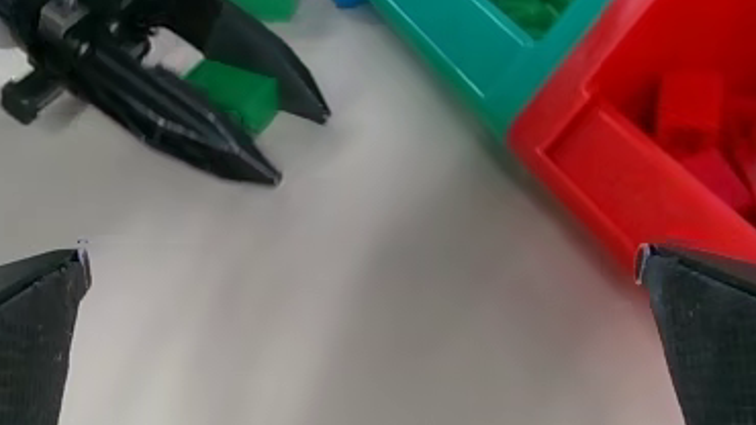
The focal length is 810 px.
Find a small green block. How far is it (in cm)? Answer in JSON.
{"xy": [246, 97], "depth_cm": 28.7}
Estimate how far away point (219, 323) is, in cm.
24.1
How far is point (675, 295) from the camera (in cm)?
9.5
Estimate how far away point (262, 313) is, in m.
0.242
